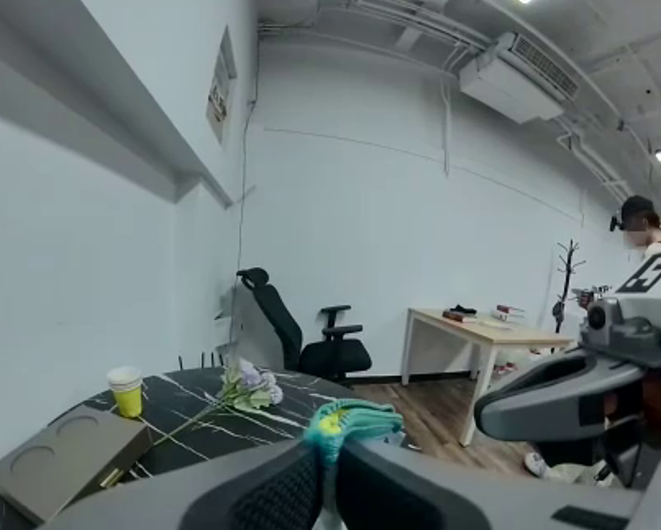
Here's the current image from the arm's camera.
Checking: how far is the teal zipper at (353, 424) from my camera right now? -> 10.1 cm
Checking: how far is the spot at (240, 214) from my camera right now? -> 180.3 cm
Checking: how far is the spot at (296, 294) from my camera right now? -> 193.1 cm
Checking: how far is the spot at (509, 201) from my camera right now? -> 237.4 cm
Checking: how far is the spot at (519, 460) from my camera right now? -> 106.5 cm
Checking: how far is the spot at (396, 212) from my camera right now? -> 210.2 cm
